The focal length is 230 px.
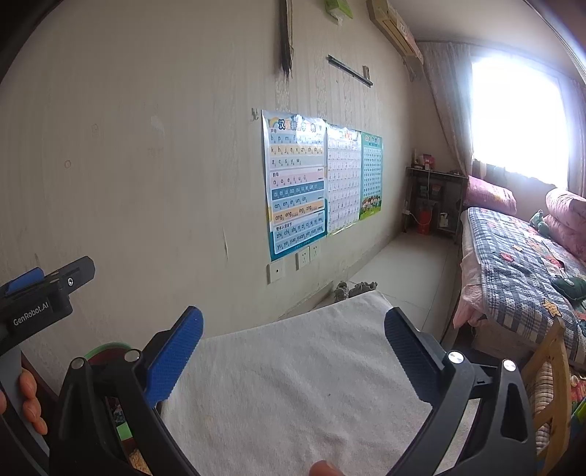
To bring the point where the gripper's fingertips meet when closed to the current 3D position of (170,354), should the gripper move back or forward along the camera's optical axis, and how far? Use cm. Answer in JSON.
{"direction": "back", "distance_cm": 5.5}

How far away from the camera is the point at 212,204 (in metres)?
0.650

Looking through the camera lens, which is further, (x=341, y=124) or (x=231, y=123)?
(x=341, y=124)

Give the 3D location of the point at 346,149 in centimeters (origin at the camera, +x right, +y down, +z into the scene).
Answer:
(29.1, -53.3, 112.6)

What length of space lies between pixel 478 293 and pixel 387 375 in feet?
1.220

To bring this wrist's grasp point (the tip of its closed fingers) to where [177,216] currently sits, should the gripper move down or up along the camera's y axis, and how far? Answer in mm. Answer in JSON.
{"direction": "up", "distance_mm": 120}

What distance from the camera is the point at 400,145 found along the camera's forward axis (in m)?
1.818

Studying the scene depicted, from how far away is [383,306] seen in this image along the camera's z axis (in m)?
0.525

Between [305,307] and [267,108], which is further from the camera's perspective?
[305,307]

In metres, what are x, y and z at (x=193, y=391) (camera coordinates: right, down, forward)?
(-0.177, 0.257, 0.311)

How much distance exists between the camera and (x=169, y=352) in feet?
0.239

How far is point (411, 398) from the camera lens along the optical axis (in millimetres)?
279

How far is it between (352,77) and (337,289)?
1.274 metres

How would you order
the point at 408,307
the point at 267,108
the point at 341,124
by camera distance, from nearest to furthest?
1. the point at 267,108
2. the point at 341,124
3. the point at 408,307

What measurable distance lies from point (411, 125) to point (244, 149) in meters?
2.316

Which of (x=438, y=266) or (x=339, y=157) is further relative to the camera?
(x=438, y=266)

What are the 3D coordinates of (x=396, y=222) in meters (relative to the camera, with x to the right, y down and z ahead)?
(1.050, -0.247, 2.120)

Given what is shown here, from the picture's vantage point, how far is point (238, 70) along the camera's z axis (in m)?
0.556

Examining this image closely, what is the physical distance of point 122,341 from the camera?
1.601 feet

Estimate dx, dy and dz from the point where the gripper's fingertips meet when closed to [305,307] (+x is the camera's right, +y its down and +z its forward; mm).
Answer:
(64, 288, 1046)

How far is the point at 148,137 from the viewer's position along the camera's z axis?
44.3 centimetres

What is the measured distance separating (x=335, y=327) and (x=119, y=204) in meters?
0.603

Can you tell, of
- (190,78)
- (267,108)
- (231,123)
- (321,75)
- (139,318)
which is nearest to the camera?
(190,78)

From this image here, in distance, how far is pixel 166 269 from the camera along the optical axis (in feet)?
1.898

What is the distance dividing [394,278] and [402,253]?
451mm

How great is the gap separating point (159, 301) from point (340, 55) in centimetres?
143.9

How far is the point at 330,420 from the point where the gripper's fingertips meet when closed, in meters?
0.277
